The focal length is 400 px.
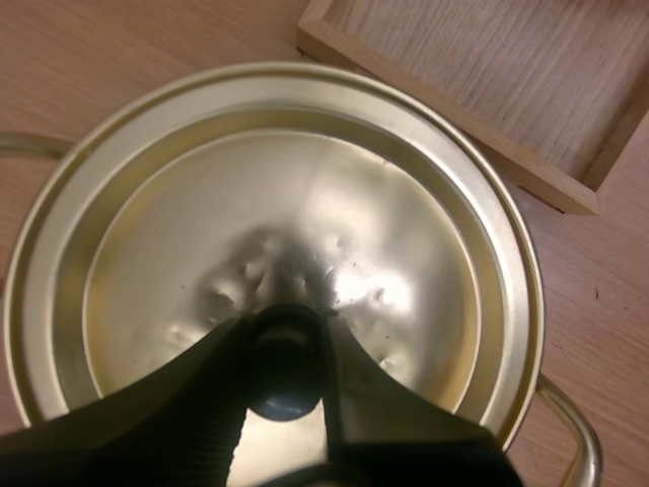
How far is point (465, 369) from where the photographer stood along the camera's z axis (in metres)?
0.140

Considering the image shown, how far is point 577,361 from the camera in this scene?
0.215 meters

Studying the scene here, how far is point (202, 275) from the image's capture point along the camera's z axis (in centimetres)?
13.4

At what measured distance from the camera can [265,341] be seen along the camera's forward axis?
0.113 metres

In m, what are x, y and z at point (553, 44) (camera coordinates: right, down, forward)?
(0.105, -0.094, 0.185)

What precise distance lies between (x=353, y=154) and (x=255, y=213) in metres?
0.038

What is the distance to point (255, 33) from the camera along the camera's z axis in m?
0.182

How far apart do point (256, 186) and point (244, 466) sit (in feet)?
0.323

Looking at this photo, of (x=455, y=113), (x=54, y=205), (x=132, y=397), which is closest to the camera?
(x=132, y=397)

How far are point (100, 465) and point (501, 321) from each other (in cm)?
12.2

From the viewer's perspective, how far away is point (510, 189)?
0.660 feet

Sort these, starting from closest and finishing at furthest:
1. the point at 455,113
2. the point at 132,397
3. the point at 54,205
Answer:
the point at 132,397, the point at 54,205, the point at 455,113

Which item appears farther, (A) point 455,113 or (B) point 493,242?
(A) point 455,113

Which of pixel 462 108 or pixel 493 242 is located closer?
pixel 493 242

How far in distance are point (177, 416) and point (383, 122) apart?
0.314 ft

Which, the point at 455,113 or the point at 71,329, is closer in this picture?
the point at 71,329

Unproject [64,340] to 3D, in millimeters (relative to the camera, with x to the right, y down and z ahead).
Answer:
(-85, 31, 125)

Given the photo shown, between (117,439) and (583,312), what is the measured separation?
0.749ft

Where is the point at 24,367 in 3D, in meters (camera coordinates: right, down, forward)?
(-0.094, 0.038, 0.119)

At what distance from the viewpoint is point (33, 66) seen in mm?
177

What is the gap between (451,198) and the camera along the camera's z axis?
0.129 meters

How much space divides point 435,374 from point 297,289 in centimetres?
5.8

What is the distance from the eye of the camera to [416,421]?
0.205ft
